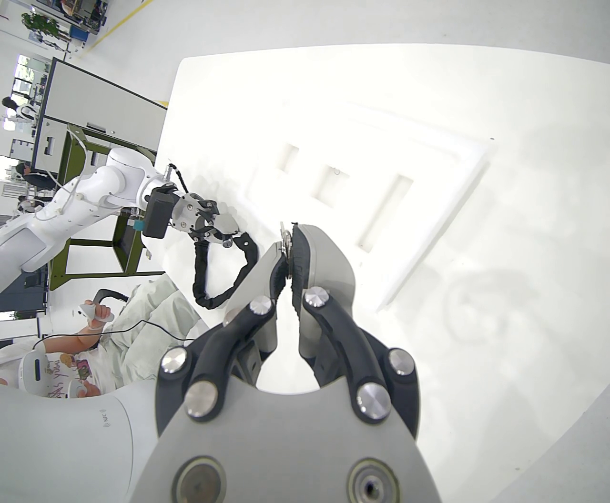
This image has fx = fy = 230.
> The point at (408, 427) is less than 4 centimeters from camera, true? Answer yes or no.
No
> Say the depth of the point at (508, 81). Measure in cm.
21.3
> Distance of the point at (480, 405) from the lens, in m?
0.227
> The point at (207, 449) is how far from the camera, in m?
0.048
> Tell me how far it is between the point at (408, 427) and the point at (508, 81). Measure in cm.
33.2
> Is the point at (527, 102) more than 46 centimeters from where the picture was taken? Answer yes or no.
No
